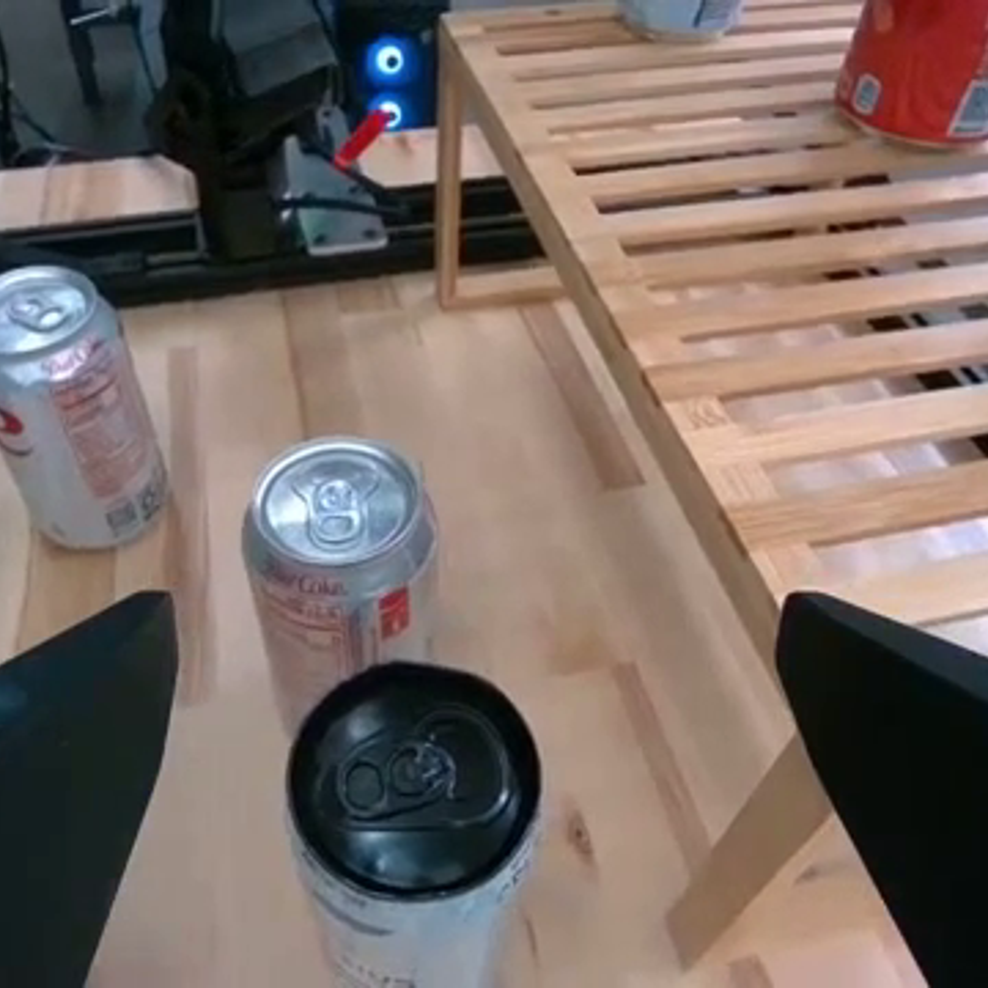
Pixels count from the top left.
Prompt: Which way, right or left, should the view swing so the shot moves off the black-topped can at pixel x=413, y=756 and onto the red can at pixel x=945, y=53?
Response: right

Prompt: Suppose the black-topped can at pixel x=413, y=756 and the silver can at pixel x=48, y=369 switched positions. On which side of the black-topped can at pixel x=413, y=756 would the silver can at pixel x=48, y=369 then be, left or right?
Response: right

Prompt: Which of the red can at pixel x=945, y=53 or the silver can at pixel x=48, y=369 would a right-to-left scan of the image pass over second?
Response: the silver can

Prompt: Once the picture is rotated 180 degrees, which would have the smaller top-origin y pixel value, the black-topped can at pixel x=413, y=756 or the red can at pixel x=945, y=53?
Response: the black-topped can

